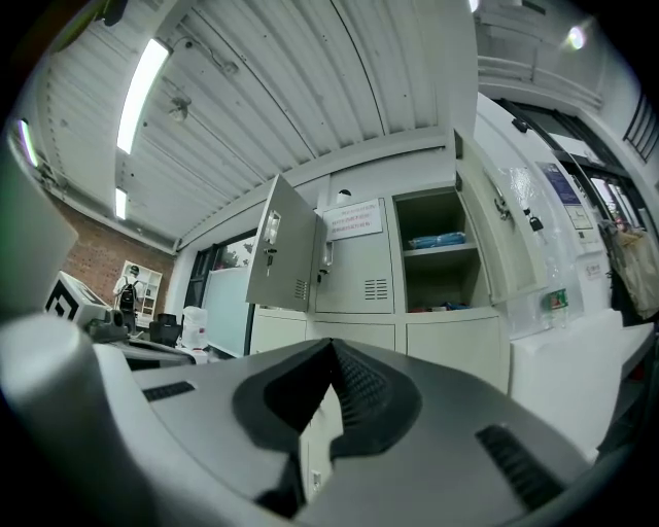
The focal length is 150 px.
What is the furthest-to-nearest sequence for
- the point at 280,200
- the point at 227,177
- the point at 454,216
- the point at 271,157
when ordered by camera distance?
the point at 227,177
the point at 271,157
the point at 454,216
the point at 280,200

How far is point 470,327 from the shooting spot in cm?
31.1

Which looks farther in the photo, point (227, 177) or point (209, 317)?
point (209, 317)

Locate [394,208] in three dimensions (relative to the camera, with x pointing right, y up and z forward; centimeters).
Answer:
(22.3, 20.2, 52.4)

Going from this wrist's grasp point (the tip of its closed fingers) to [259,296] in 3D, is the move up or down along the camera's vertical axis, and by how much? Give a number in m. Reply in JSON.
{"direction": "down", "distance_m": 0.029}

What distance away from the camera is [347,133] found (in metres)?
1.19

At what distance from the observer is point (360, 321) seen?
44.7cm

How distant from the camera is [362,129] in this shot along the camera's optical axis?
1141mm

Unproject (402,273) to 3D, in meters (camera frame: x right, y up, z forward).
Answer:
(0.205, -0.027, 0.440)

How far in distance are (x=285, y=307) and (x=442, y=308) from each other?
1.860ft

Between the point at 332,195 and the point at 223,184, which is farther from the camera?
the point at 223,184

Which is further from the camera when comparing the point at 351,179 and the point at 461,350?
the point at 351,179

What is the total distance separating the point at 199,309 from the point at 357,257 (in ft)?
6.18

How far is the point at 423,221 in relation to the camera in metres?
0.65

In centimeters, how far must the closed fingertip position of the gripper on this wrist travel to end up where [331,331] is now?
40.2

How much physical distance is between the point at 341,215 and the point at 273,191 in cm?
27.9

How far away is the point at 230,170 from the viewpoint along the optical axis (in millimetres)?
1526

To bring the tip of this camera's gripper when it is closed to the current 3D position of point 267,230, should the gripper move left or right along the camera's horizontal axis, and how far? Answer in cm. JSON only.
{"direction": "left", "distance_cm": 17.6}

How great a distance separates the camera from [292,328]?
0.54 meters

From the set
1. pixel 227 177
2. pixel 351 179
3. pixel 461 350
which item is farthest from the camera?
pixel 227 177

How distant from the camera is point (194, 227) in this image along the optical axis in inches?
106.31

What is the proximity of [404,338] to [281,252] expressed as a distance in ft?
1.40

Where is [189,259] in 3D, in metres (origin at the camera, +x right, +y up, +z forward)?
(-3.444, 0.106, 2.967)

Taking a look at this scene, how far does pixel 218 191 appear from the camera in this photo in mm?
1838

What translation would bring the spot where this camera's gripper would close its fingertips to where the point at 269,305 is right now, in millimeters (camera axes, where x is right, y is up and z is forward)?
(-162, -56, 282)

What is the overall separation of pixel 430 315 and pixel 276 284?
1.423ft

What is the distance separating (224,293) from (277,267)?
2.34 m
